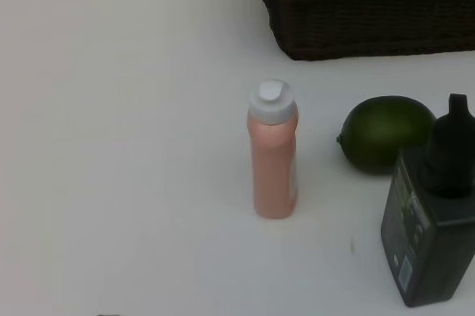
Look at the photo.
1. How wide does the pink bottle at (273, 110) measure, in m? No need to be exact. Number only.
0.03
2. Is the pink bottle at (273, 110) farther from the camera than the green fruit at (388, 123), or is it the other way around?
green fruit
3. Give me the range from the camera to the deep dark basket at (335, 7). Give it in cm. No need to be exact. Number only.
48
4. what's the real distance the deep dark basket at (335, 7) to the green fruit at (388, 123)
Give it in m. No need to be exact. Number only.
0.12
